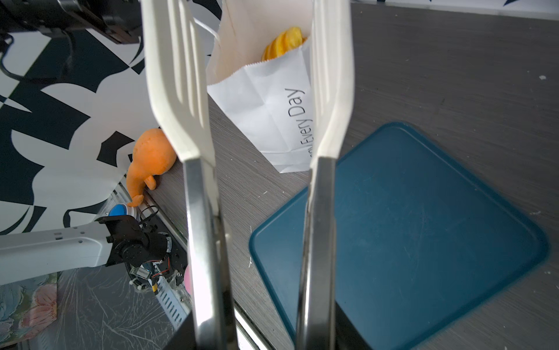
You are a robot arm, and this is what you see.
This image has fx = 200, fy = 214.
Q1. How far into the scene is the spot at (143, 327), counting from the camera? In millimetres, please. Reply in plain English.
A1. The spot at (143, 327) lies at roughly 449 mm from the camera.

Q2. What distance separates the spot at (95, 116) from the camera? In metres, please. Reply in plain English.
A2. The z-distance from the camera to the spot at (95, 116) is 0.531 m.

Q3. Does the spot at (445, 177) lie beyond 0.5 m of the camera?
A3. no

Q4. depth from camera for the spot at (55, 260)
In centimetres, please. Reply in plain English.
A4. From where the picture was taken, the spot at (55, 260) is about 30.8 cm away.

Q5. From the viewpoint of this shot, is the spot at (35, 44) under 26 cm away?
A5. no

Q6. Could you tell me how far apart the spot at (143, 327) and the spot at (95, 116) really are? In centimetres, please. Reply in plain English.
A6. The distance separating the spot at (143, 327) and the spot at (95, 116) is roughly 51.7 cm.

